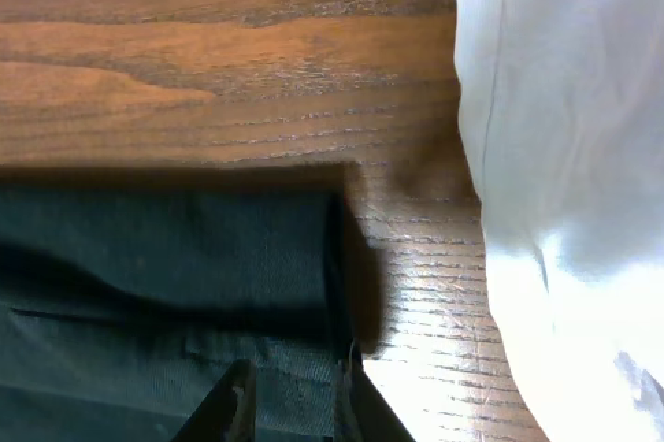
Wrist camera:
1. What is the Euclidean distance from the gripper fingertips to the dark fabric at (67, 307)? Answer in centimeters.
12.3 centimeters
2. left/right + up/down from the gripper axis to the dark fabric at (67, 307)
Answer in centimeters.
left by 9.2 centimeters / down by 3.0 centimeters
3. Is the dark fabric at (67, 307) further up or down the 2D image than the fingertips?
up
